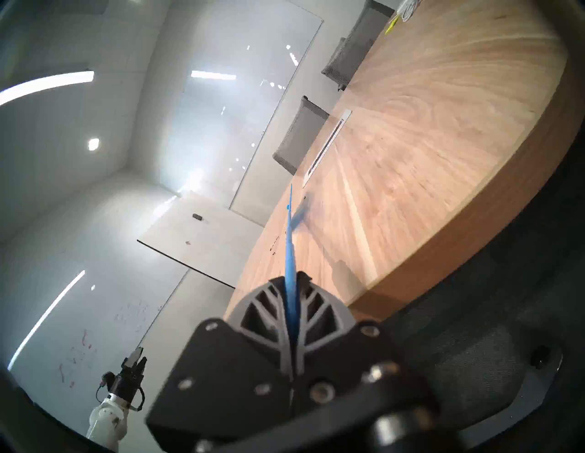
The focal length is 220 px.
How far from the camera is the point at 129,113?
2787mm

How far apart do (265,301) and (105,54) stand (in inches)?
123.95

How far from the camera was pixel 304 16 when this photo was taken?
85.92 inches

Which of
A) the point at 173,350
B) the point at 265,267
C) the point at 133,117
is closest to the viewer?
the point at 265,267

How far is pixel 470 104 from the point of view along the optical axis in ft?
0.43

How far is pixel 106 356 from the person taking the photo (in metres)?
1.51

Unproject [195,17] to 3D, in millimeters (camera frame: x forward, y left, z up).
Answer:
(2261, 1167, 2513)

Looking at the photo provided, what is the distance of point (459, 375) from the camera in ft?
2.00

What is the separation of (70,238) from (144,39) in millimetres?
2515

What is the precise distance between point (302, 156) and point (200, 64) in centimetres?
230.6

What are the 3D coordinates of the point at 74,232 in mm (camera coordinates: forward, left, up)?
(2116, 2426, -136)

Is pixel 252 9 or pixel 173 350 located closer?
pixel 173 350

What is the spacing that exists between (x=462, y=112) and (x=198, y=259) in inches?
103.87

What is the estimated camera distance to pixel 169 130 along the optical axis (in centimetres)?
304.9

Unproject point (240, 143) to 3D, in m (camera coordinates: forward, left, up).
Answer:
(3.040, 0.680, 1.085)

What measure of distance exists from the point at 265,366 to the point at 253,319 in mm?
33

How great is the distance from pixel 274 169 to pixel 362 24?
2307 mm

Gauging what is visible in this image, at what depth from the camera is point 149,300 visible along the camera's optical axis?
209.3 cm

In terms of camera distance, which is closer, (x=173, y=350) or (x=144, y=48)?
(x=173, y=350)

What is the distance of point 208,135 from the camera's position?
3.03 metres

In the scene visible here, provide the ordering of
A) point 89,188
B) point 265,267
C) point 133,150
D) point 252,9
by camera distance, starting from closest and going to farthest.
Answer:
point 265,267, point 252,9, point 89,188, point 133,150

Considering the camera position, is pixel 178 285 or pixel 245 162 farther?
pixel 245 162

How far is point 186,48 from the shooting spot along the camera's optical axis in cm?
247.0
